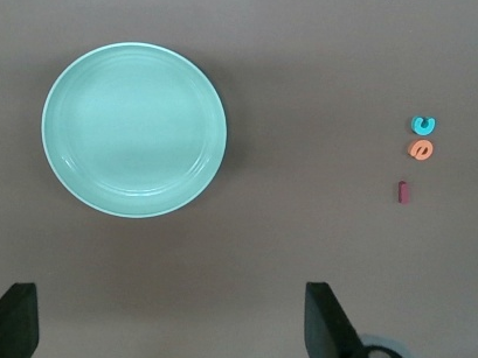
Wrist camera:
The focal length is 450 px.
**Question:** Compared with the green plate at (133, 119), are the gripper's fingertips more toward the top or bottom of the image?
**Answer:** Bottom.

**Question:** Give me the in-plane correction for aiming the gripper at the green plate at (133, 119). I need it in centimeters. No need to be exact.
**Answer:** 7 centimeters left / 3 centimeters up.

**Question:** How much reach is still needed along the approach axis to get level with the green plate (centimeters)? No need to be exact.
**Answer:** ~34 centimeters.

